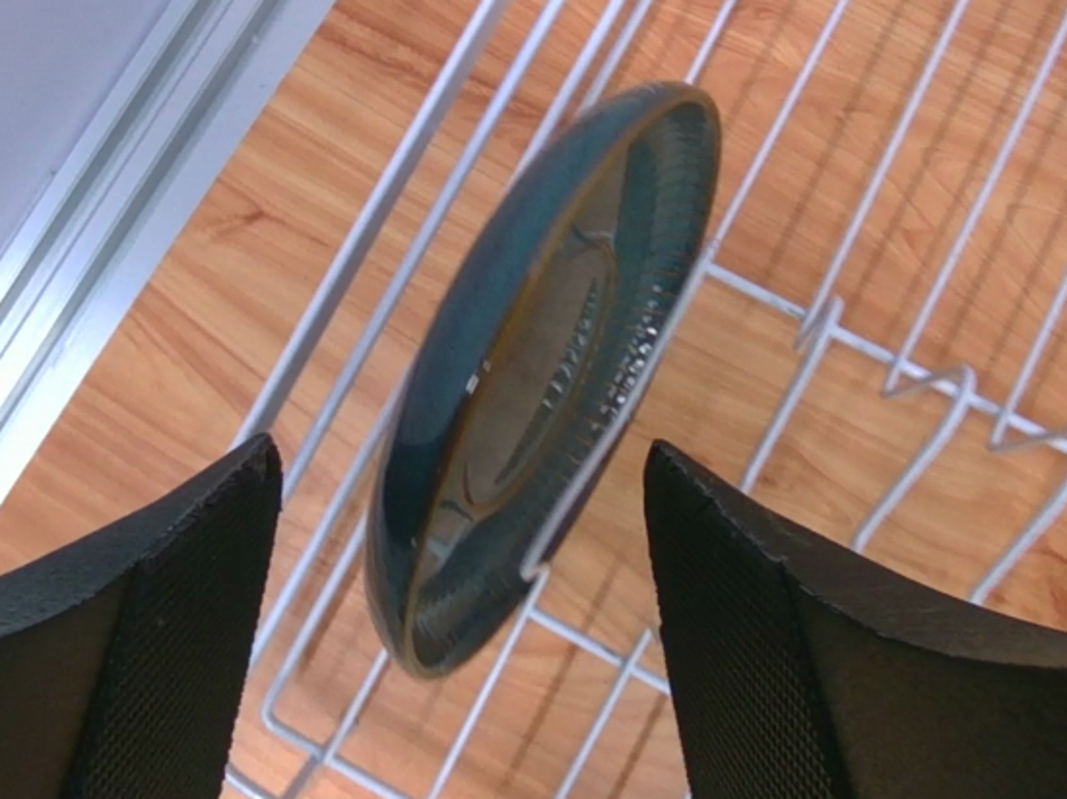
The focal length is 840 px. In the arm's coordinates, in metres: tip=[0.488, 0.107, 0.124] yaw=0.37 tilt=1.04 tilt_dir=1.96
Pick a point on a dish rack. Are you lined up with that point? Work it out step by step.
Dish rack: at (941, 111)
Where the gripper would land if lowered vertically: (459, 460)
Error right in the image ≈ 0.148 m
Error up in the image ≈ 0.115 m
Image right, in the arm's axes = (cos(yaw), sin(yaw)) = (cos(0.37), sin(0.37)) = (0.932, 0.362)
Image up, in the arm's axes = (-sin(yaw), cos(yaw)) = (-0.362, 0.932)
Move = error right × image right + error up × image up = 0.148 × (0.932, 0.362) + 0.115 × (-0.362, 0.932) = (0.096, 0.161) m
New position = tip + move = (0.488, 0.107) + (0.096, 0.161) = (0.584, 0.268) m
Length of the move = √(0.096² + 0.161²) = 0.187 m
Lined up (within 0.02 m)? 0.187 ≥ 0.02, so no
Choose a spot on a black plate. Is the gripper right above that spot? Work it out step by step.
Black plate: at (557, 305)
Where the gripper would land if lowered vertically: (459, 460)
Error right in the image ≈ 0.019 m
Error up in the image ≈ 0.035 m
Image right, in the arm's axes = (cos(yaw), sin(yaw)) = (cos(0.37), sin(0.37)) = (0.932, 0.362)
Image up, in the arm's axes = (-sin(yaw), cos(yaw)) = (-0.362, 0.932)
Move = error right × image right + error up × image up = 0.019 × (0.932, 0.362) + 0.035 × (-0.362, 0.932) = (0.005, 0.039) m
New position = tip + move = (0.488, 0.107) + (0.005, 0.039) = (0.493, 0.146) m
Length of the move = √(0.005² + 0.039²) = 0.039 m
Lined up (within 0.02 m)? 0.039 ≥ 0.02, so no
